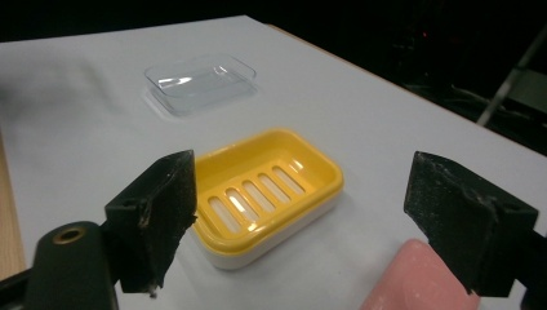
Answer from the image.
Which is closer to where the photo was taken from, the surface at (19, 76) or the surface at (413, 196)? The surface at (413, 196).
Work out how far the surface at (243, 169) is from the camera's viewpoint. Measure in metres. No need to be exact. About 0.26 metres.
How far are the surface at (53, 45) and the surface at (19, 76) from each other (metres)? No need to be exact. About 0.11 metres.
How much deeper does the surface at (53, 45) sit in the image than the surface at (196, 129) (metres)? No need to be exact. About 0.14 metres.
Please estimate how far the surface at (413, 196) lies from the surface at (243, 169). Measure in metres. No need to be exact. About 0.19 metres.
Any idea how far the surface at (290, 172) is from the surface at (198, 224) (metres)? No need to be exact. About 0.11 metres.
